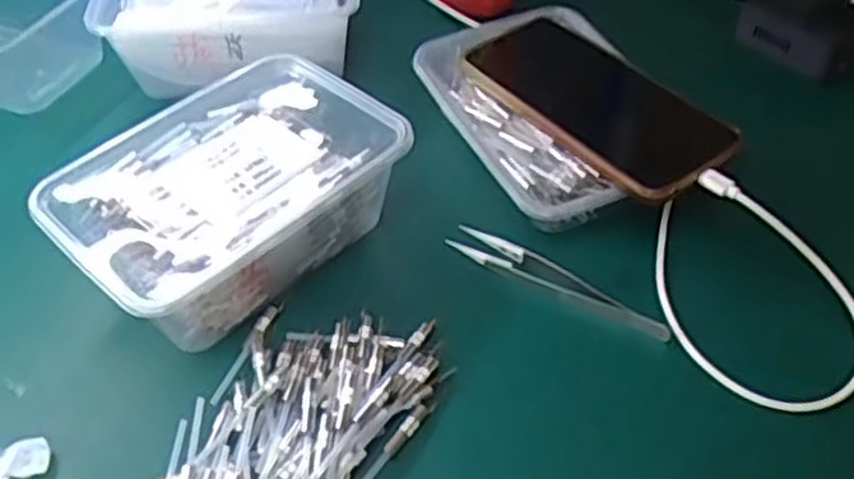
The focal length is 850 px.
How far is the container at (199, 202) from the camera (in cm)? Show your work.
Opposite edges: (101, 290), (371, 95)
Physical size across the line of sight ≈ 17.5 cm
Apparent size = √((371 − 101)² + (290 − 95)²) = 333 px
Distance = focal length × physical size ÷ apparent size = 850 × 17.5 ÷ 333 = 44.7 cm
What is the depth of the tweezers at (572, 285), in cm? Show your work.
Opposite edges: (445, 238), (669, 340)
Physical size across the line of sight ≈ 12.8 cm
Apparent size = √((669 − 445)² + (340 − 238)²) = 246 px
Distance = focal length × physical size ÷ apparent size = 850 × 12.8 ÷ 246 = 44.2 cm
